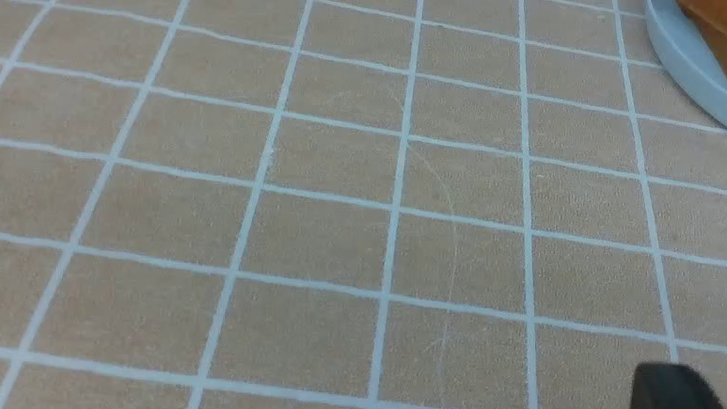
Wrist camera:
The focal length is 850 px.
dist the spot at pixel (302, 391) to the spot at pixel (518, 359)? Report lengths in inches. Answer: I'd say 2.7 in.
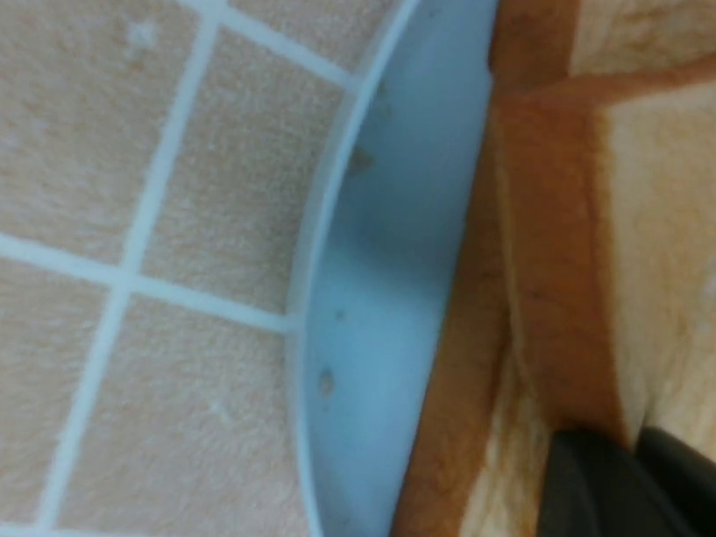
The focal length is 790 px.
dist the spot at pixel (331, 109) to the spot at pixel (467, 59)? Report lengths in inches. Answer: I'd say 0.9 in.
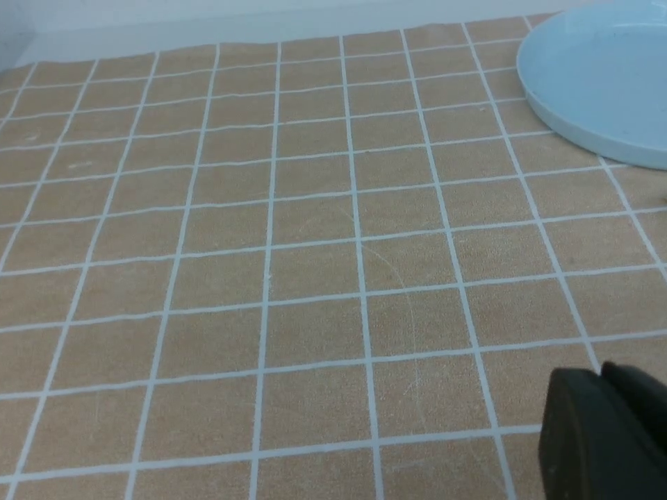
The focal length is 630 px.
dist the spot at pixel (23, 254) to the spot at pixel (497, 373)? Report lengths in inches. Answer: I'd say 10.4 in.
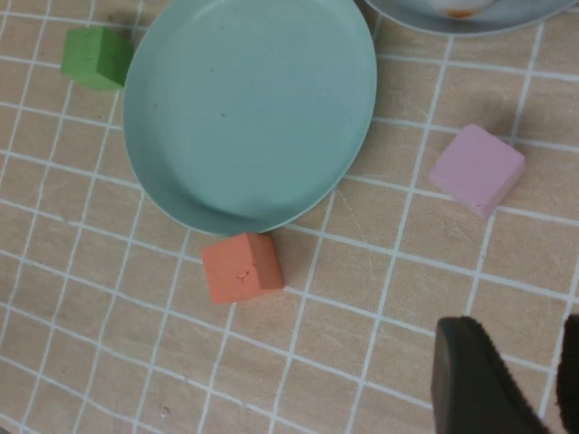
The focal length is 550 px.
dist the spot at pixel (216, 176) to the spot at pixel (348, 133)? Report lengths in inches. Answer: I'd say 3.9 in.
